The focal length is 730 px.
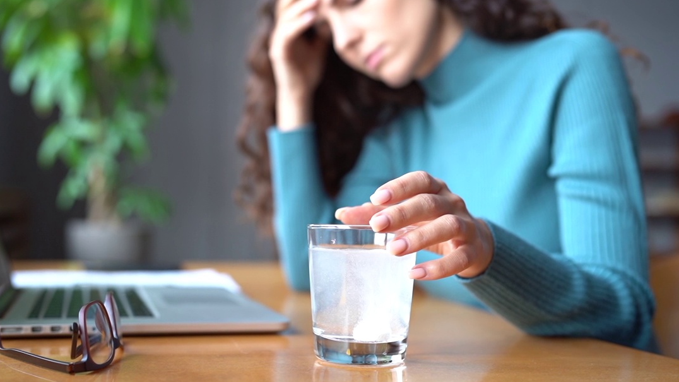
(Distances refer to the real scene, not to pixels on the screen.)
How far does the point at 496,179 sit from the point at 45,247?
3349 millimetres

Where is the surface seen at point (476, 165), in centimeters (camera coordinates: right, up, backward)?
(23, 4, -125)

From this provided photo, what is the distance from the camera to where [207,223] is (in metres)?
4.45

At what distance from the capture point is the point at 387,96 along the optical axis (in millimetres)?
1489

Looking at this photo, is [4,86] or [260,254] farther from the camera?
[260,254]

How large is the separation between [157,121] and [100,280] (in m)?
3.33

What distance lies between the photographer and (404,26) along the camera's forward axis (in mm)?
1206

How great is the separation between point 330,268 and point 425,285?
745mm

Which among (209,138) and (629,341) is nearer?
(629,341)

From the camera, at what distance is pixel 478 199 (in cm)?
122

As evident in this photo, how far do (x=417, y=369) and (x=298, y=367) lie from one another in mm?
89

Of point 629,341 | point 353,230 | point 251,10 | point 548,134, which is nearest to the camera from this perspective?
point 353,230

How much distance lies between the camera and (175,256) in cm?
438

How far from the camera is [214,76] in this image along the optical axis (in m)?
4.43

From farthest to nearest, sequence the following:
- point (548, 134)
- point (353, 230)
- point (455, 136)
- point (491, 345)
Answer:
point (455, 136), point (548, 134), point (491, 345), point (353, 230)

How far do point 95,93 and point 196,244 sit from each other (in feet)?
5.17

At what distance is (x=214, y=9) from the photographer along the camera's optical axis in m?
4.45

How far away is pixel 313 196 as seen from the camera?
1293 mm

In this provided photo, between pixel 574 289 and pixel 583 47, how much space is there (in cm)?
47

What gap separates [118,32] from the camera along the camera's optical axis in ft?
9.17

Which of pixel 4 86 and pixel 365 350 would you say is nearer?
pixel 365 350

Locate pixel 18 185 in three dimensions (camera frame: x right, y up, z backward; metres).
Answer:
(-1.69, 0.03, -3.79)

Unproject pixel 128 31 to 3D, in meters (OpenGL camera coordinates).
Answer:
(-0.81, 0.61, -2.79)
